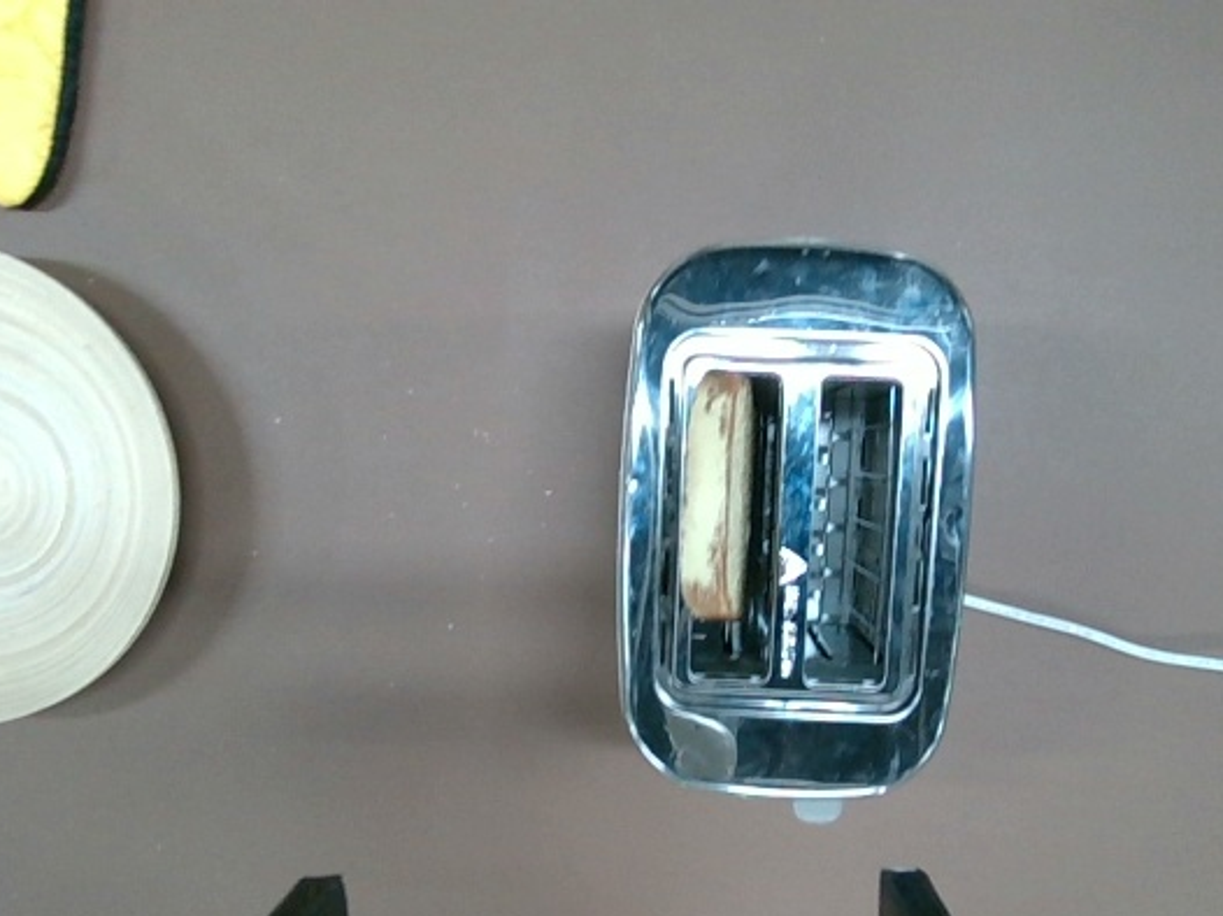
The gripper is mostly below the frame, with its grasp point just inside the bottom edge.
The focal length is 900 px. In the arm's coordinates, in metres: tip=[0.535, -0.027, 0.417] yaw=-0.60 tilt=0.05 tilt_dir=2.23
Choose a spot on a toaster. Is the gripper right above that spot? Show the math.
Toaster: at (800, 373)
Going straight down, the gripper lands at: (674, 640)
Gap right in the image ≈ 0.057 m
Gap up in the image ≈ 0.117 m
Image right, in the arm's axes = (cos(yaw), sin(yaw)) = (cos(-0.60), sin(-0.60)) = (0.825, -0.565)
Image up, in the arm's axes = (-sin(yaw), cos(yaw)) = (0.565, 0.825)
Move = gap right × image right + gap up × image up = 0.057 × (0.825, -0.565) + 0.117 × (0.565, 0.825) = (0.113, 0.064) m
Goal = tip + move = (0.535, -0.027) + (0.113, 0.064) = (0.648, 0.037) m
Distance to move = √(0.113² + 0.064²) = 0.130 m
Lined up (within 0.02 m)? 0.130 ≥ 0.02, so no
